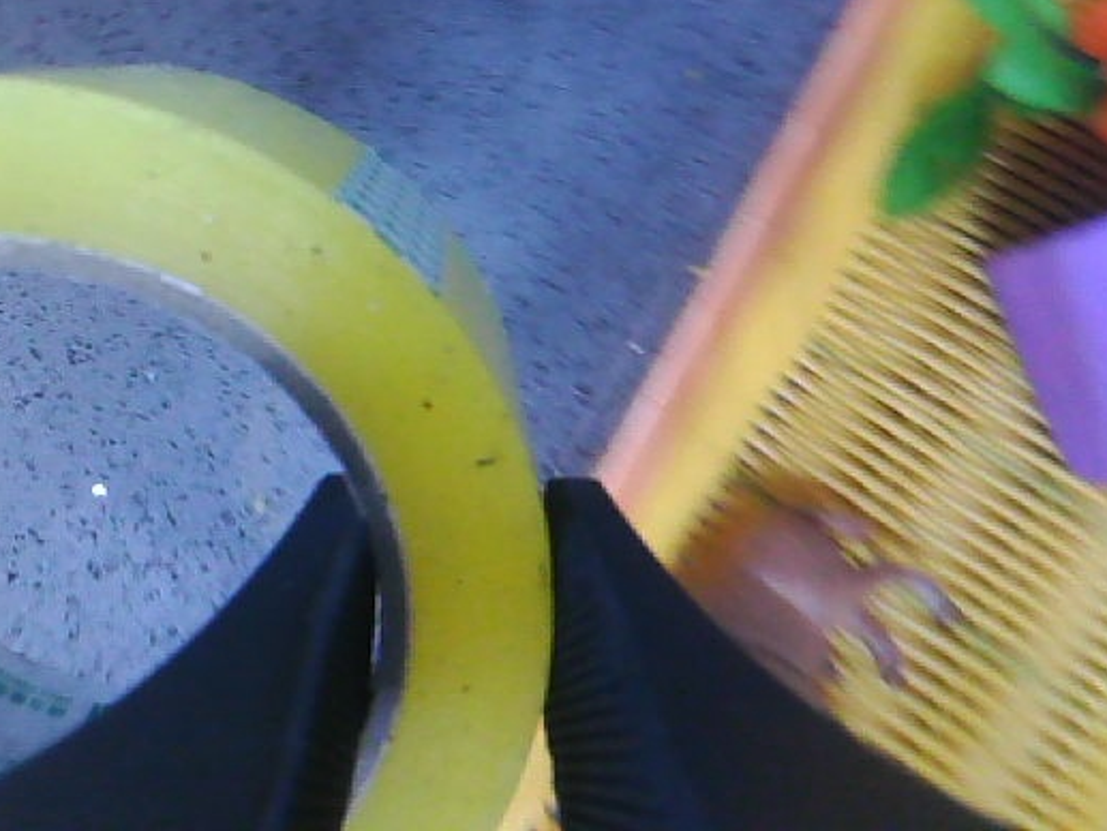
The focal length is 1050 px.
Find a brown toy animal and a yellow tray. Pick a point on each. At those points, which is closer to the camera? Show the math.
Brown toy animal: at (776, 575), depth: about 24.9 cm
Yellow tray: at (842, 354), depth: about 27.9 cm
Comparison: 24.9 < 27.9
Closer to the camera: brown toy animal
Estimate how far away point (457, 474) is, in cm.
10.3
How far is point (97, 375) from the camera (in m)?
0.30
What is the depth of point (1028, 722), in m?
0.26
